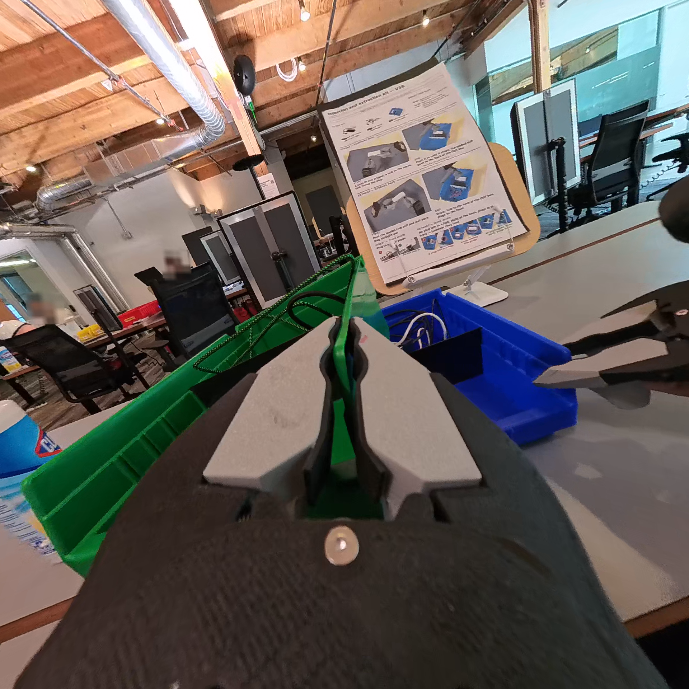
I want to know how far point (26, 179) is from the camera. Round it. 186 inches
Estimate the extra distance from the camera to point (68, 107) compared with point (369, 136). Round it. 128 inches
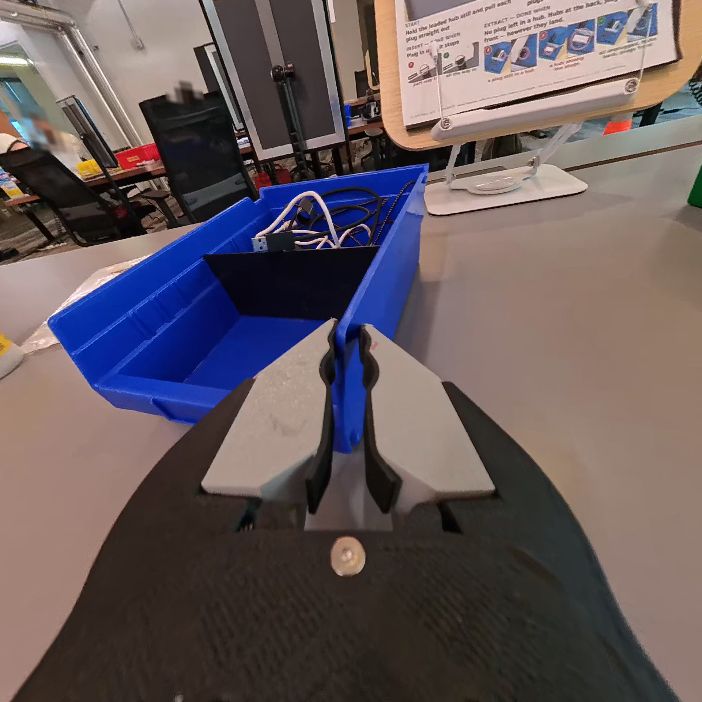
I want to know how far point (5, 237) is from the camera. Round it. 193 inches
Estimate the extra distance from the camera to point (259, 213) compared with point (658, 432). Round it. 8 inches
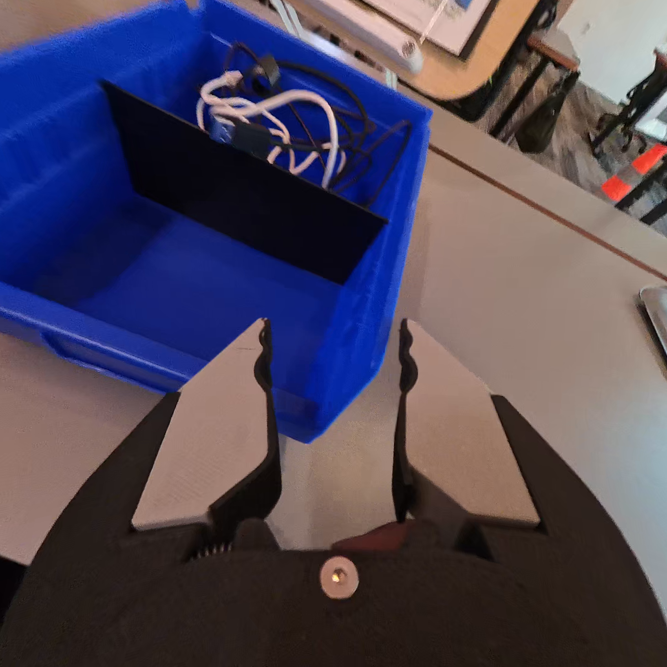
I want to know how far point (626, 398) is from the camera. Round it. 13 inches
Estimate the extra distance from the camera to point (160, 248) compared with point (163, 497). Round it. 7 inches
